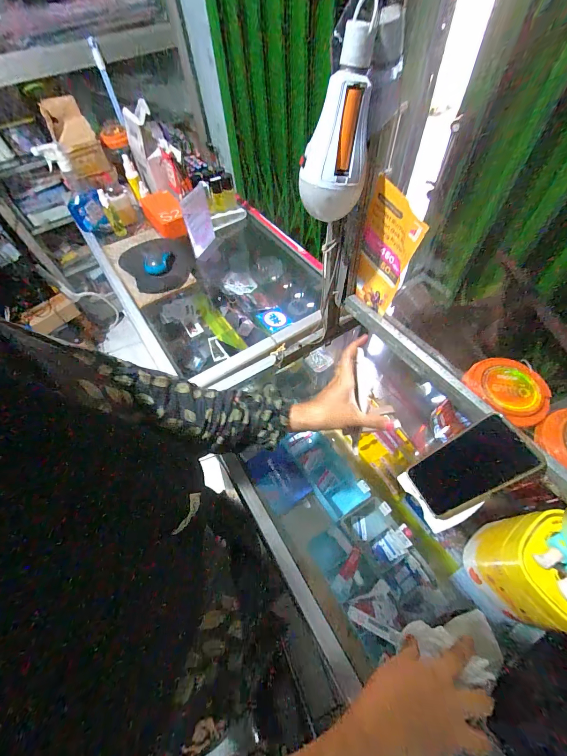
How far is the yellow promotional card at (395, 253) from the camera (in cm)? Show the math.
Opposite edges: (405, 197), (356, 295)
Physical span ≈ 15.7 cm
Span in pixels = sqrt((405 - 356)^2 + (295 - 197)^2) = 110 px
Focal length ≈ 300 px
Depth = focal length * physical span / span in pixels = 300 * 15.7 / 110 = 42.8 cm
